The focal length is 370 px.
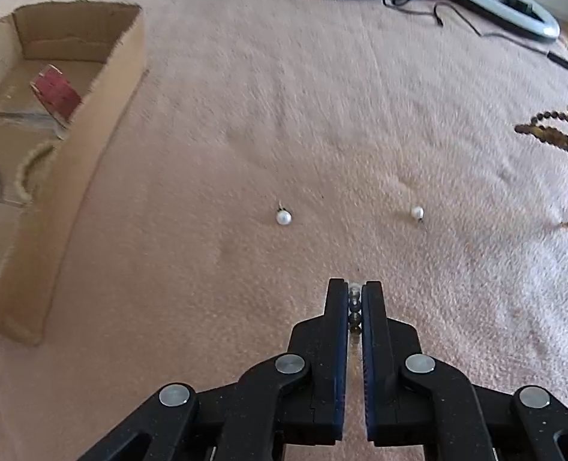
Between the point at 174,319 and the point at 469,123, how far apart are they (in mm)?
295

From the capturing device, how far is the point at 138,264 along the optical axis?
0.211 metres

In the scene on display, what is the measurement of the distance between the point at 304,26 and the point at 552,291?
13.76 inches

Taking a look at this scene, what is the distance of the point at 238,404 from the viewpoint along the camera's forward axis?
0.069 meters

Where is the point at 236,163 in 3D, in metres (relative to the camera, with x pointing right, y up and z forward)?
(-0.033, 0.046, 0.252)

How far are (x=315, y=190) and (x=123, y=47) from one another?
0.172 metres

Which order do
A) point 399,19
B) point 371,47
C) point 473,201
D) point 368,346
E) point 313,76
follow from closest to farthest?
point 368,346, point 473,201, point 313,76, point 371,47, point 399,19

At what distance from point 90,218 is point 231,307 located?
0.112m

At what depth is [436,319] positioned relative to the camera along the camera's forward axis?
20.8 cm

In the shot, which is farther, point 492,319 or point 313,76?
point 313,76

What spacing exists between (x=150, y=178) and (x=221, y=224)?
62 mm

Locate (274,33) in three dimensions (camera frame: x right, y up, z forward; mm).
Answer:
(-16, 197, 338)

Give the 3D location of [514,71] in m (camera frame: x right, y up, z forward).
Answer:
(0.288, 0.202, 0.371)

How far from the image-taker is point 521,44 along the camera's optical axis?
41.9 cm

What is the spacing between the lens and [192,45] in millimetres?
317

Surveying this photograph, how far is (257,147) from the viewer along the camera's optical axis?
0.261 metres

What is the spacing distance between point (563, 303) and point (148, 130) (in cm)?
34.1

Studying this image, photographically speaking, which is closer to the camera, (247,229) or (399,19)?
(247,229)

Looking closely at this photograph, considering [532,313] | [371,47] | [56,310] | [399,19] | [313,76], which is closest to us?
[56,310]

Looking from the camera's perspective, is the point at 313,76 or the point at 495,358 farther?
the point at 313,76

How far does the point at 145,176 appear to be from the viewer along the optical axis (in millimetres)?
241

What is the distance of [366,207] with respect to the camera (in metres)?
0.244

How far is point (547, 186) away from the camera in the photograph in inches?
10.70
